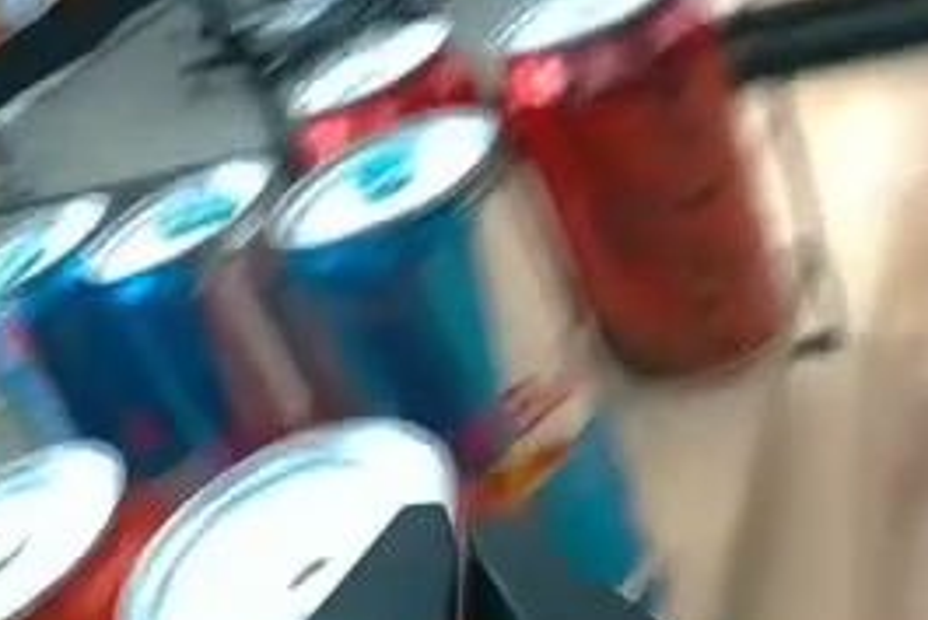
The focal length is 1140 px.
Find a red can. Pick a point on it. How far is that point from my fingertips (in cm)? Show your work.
Where the fingertips would meet: at (458, 555), depth ≈ 11.0 cm
Red can: at (618, 71), depth ≈ 31.2 cm
Ahead = object depth - fingertip depth = 31.2 - 11.0 = 20.2 cm
Right of the fingertips ≈ 6.3 cm
Down from the fingertips ≈ -9.8 cm
Straight-line distance = √(ahead² + right² + down²) = √(20.2² + 6.3² + (-9.8)²) = 23.3 cm
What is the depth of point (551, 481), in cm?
26.1
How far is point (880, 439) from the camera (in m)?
0.376
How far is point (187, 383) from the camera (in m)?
0.286
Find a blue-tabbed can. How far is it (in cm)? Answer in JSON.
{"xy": [425, 274], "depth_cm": 23.5}
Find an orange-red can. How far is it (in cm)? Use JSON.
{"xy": [278, 527], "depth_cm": 17.8}
